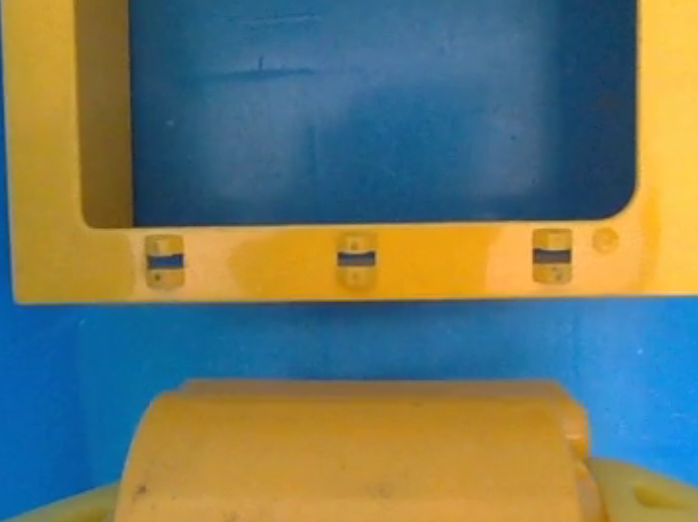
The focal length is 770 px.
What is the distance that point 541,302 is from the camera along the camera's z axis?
5.11 inches

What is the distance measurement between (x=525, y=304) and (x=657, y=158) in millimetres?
42

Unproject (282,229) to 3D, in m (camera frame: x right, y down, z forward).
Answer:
(-0.008, -0.004, 0.098)

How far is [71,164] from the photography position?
0.098m

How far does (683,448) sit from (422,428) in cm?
7.8

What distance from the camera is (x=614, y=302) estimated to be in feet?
0.423

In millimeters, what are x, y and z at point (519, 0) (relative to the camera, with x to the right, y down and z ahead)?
(27, -41, 119)

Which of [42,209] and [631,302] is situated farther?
[631,302]

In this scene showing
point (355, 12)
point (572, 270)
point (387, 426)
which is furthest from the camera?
point (355, 12)

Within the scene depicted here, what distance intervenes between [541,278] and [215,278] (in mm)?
41

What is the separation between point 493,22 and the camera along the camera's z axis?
120 mm

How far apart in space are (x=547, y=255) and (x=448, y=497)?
3.9cm

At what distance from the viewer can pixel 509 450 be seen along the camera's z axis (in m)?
0.072

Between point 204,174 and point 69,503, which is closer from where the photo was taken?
point 69,503

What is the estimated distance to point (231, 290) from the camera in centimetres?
10.0

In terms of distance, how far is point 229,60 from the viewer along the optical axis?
12.5cm

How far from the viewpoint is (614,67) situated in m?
0.119

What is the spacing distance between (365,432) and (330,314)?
0.060m

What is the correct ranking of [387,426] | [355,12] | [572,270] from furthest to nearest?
[355,12]
[572,270]
[387,426]

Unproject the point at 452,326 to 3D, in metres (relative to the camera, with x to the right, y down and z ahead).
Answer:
(0.018, 0.011, 0.131)

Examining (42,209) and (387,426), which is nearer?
(387,426)

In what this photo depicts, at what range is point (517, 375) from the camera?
0.132 m
